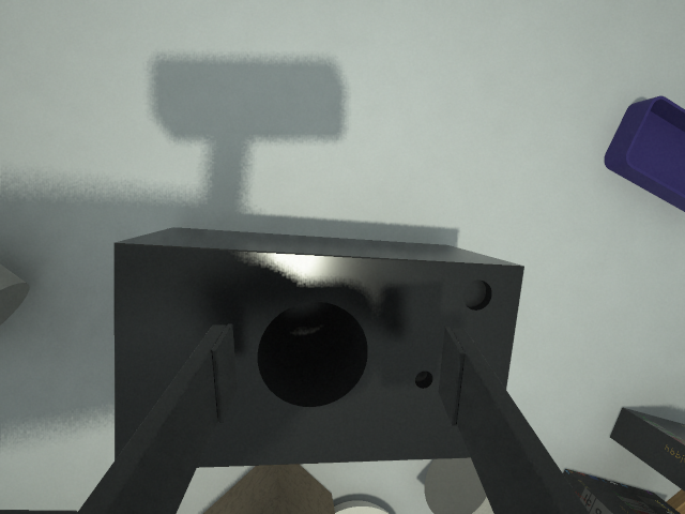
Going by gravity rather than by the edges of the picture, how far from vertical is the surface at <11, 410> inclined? 90°
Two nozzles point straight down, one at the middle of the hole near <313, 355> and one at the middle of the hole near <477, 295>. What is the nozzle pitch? 7 centimetres
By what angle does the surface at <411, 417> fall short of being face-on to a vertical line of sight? 0°
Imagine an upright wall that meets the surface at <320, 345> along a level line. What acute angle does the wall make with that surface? 0°
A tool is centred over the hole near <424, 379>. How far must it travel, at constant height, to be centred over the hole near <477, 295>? 4 centimetres
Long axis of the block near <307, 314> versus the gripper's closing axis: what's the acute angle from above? 4°
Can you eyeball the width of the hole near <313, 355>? 4 centimetres
